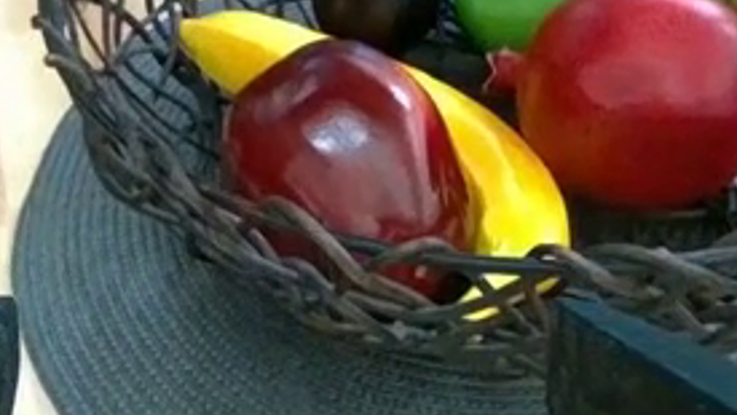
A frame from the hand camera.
The picture puts point column 210, row 223 at a depth of 21.7 centimetres.
Point column 414, row 62 lies at roughly 39.6 centimetres from the camera.
The depth of point column 30, row 204 is 35.4 centimetres.
Relative to the camera, point column 467, row 41 sits at a depth of 39.9 centimetres.
The straight-line distance between point column 210, row 223 and point column 191, row 397 is 9.7 centimetres.
